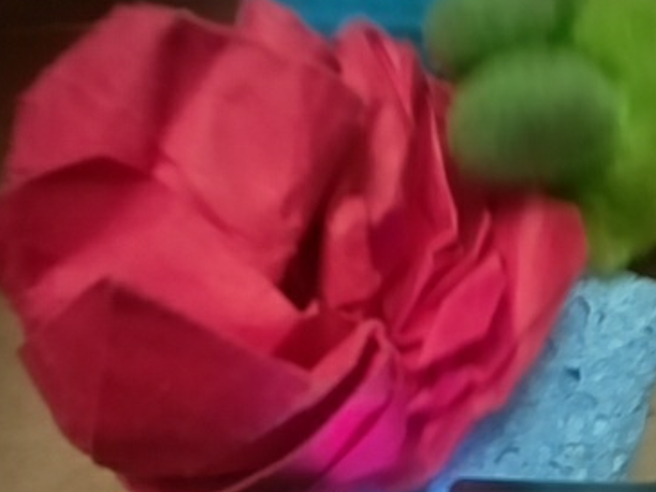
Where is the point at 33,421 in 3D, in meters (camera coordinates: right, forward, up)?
(-0.051, 0.100, -0.029)

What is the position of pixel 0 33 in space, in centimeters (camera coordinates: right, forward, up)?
(-6.7, 12.8, 4.4)

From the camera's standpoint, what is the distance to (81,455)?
0.316 feet

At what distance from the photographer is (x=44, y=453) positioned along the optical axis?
98 mm

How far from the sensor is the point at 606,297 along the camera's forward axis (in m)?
0.071

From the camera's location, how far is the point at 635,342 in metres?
0.069

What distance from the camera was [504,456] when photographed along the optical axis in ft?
0.235

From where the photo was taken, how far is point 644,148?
0.073 m

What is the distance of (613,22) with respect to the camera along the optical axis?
0.244 ft

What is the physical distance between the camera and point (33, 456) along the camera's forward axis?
0.321ft

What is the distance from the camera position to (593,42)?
7.4 cm
